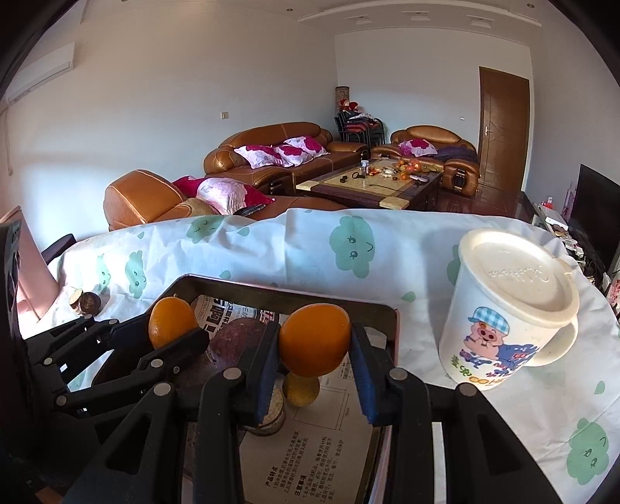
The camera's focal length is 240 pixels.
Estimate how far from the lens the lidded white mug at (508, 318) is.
Somewhere near 3.6 inches.
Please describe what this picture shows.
The picture shows black gripper jaws holding a round orange fruit above a newspaper-lined tray on a table with a patterned cloth, beside a lidded white cup, with brown leather sofas in the living room behind.
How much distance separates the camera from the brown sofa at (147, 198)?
About 38.8 inches.
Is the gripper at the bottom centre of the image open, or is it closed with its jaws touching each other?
Partly open, around an orange object
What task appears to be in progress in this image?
Picking or placing fruit at a tray
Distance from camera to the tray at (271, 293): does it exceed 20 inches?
no
